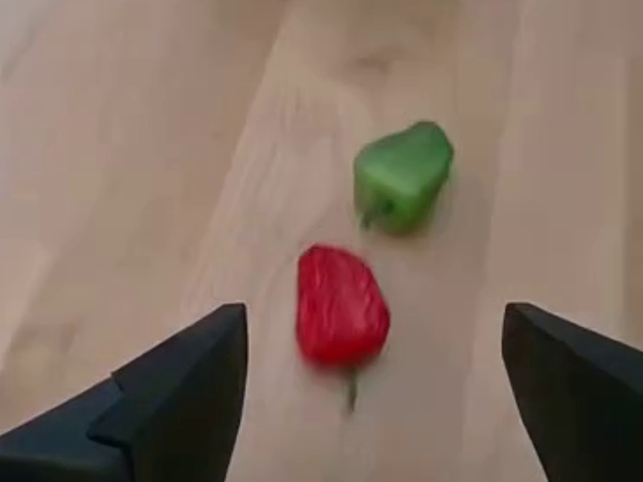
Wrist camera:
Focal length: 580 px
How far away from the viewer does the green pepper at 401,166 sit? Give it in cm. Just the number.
17.9
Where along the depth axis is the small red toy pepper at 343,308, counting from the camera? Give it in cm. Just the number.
15.9
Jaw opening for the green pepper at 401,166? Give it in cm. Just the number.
2.9
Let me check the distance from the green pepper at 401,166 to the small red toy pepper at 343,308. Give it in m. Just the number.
0.050
